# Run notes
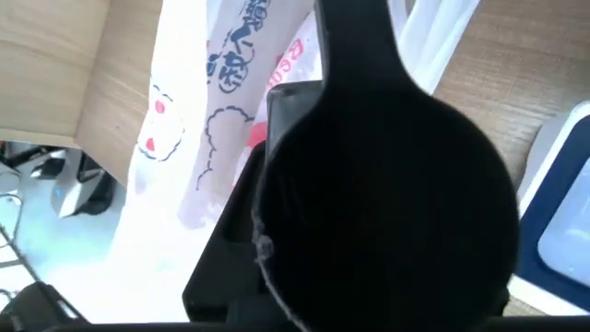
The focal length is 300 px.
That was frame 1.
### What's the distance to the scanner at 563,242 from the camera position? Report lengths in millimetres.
137 mm.

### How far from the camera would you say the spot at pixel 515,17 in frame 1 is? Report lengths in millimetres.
210 mm.

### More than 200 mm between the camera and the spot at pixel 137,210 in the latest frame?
Yep.

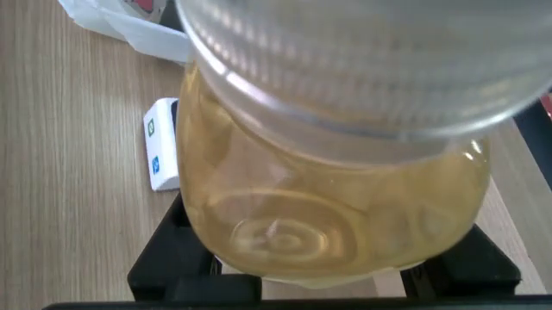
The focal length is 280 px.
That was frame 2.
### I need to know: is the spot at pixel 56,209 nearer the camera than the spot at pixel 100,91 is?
Yep.

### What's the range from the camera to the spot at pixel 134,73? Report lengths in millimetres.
351 mm.

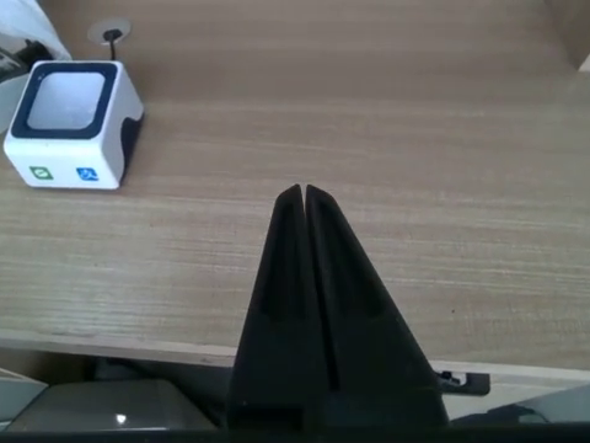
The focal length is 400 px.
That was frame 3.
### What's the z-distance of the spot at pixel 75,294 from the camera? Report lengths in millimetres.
315 mm.

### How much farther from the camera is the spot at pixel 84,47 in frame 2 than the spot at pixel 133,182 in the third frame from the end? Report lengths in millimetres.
74 mm.

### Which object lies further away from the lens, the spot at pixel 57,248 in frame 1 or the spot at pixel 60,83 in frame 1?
The spot at pixel 57,248 in frame 1.

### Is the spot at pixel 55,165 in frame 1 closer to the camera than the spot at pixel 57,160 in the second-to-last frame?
Nope.

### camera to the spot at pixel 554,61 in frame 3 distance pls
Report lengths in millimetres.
486 mm.

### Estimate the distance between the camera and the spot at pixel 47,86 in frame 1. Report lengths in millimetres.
456 mm.

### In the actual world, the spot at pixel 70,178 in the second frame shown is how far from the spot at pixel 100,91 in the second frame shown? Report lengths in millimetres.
103 mm.

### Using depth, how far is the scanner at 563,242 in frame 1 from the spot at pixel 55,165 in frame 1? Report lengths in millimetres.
2000 mm.

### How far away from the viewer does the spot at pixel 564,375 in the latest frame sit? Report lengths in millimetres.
318 mm.

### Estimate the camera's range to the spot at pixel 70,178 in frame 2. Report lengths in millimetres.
272 mm.

